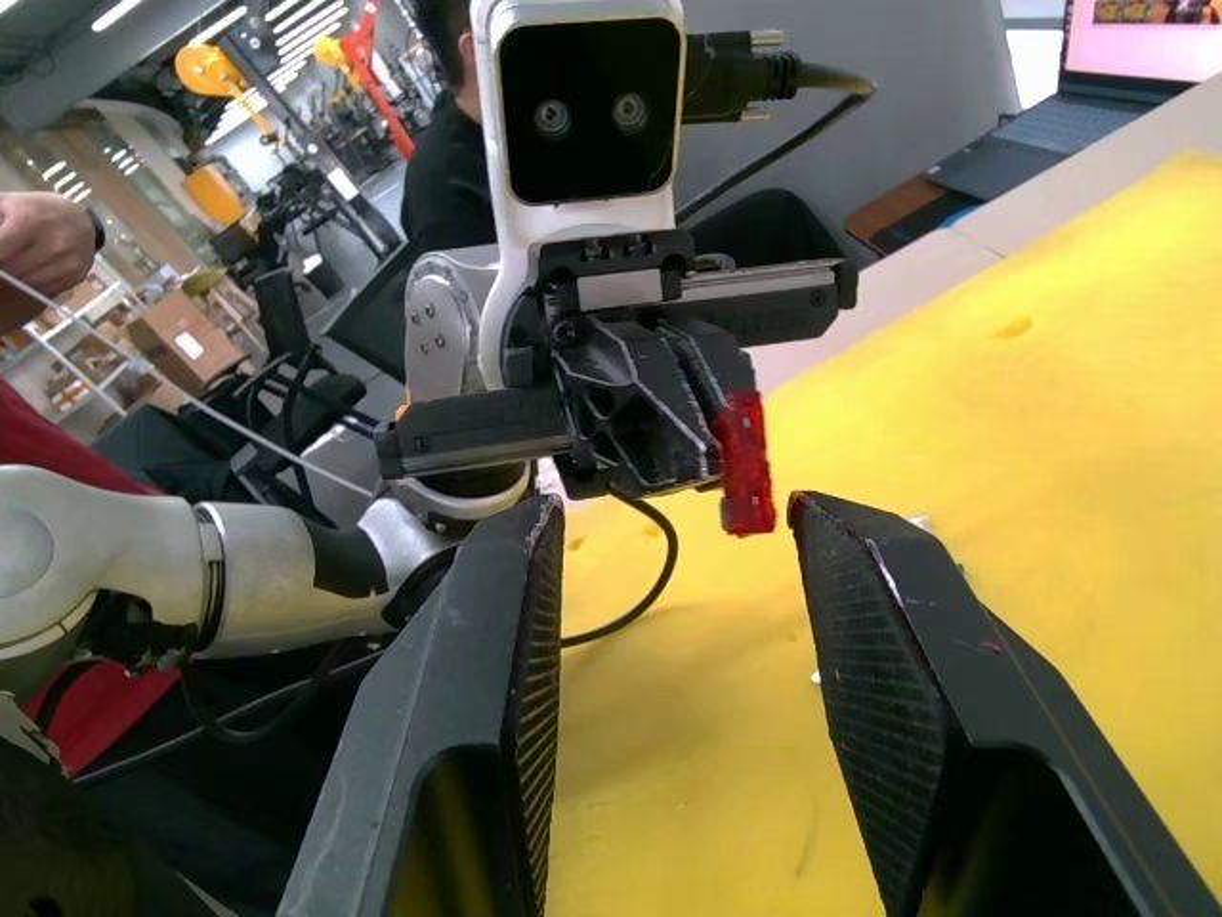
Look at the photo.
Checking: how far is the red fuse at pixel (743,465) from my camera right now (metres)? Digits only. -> 0.107
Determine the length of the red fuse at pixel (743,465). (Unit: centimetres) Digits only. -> 2.2
